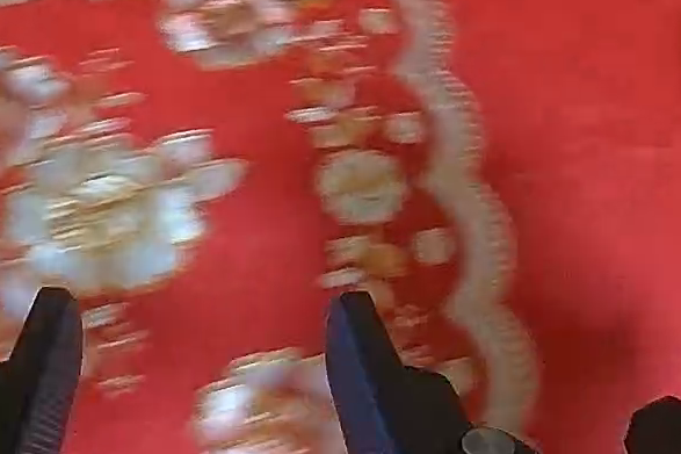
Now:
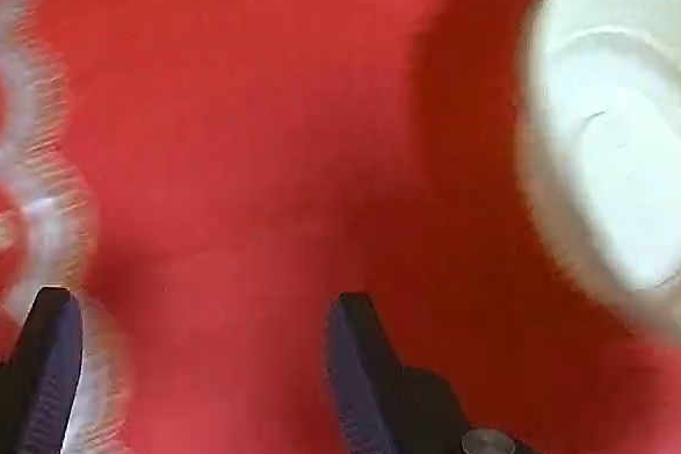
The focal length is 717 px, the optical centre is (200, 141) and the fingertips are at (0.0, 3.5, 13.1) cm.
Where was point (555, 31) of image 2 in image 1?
out of view
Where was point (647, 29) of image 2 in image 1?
out of view
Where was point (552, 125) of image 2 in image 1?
out of view
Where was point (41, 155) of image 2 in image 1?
[440, 70]
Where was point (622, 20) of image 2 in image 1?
out of view
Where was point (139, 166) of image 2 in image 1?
[512, 90]
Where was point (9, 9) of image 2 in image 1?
out of view
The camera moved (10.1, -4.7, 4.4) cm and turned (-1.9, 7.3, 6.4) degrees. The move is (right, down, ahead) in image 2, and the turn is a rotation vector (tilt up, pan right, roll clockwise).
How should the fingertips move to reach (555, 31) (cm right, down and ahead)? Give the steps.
In image 1: out of view, so can't triangulate
Depth ≈ 20.2 cm
Right of the camera ≈ 11.0 cm
Down from the camera ≈ -3.4 cm
From the fingertips = (right, down, depth) - fingertips = (11.0, -3.4, 20.2) - (0.0, 3.5, 13.1) = (11.0, -6.9, 7.1) cm
Between the fingers? no
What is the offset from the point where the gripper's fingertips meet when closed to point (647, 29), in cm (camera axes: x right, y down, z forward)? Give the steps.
In image 1: out of view, so can't triangulate
Depth ≈ 23.9 cm
Right of the camera ≈ 17.5 cm
Down from the camera ≈ -4.4 cm
From the fingertips = (right, down, depth) - fingertips = (17.5, -4.4, 23.9) - (0.0, 3.5, 13.1) = (17.5, -7.9, 10.8) cm
Between the fingers? no
